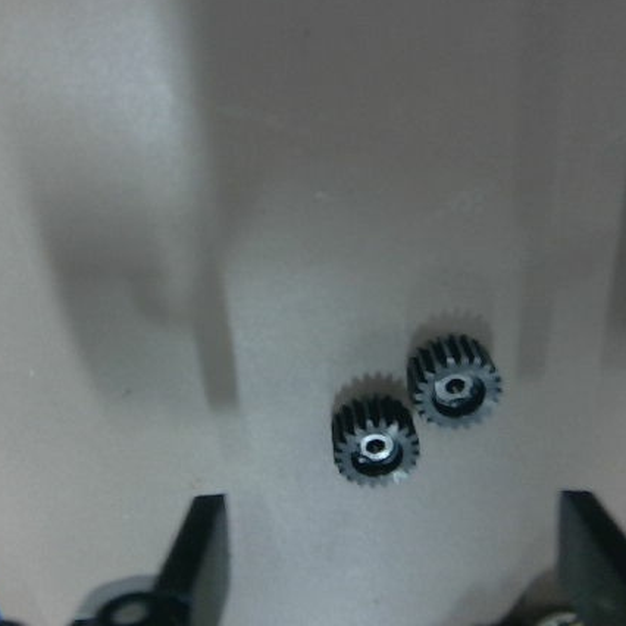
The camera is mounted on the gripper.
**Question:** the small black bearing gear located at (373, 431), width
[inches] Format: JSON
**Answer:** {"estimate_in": 0.8}

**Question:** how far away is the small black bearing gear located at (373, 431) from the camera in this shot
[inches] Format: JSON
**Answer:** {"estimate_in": 6.6}

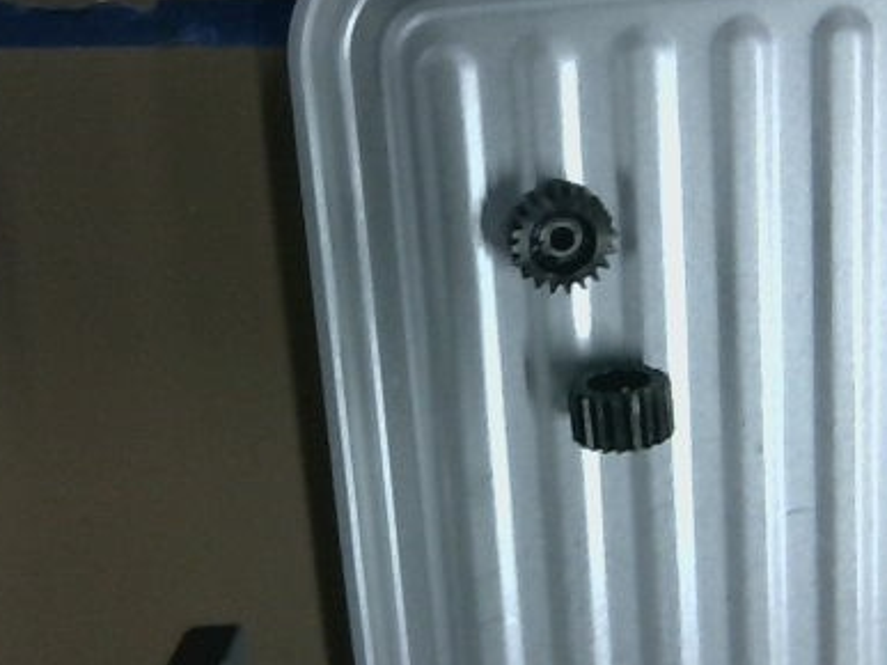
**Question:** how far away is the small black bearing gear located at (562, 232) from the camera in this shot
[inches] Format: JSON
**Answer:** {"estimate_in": 8.5}

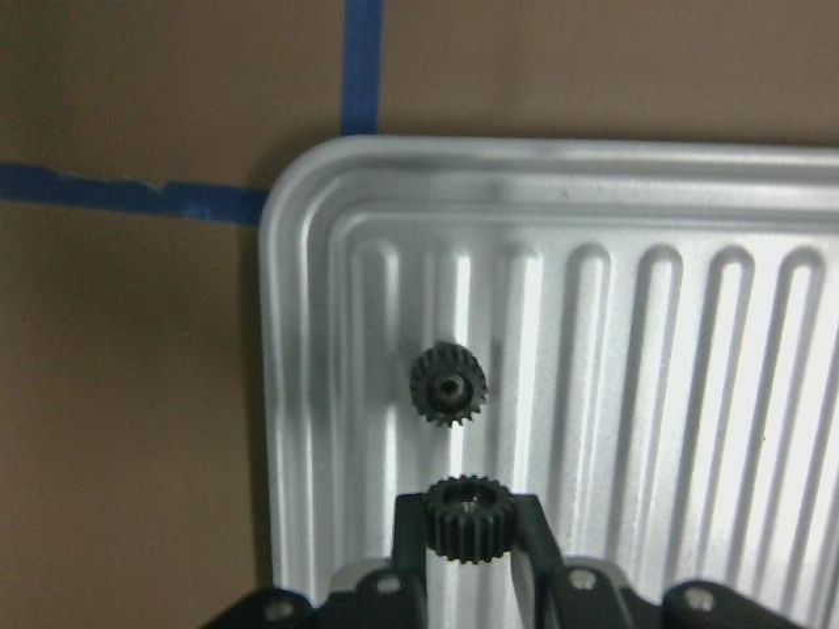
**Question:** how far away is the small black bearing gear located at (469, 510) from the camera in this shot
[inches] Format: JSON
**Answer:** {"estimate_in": 5.5}

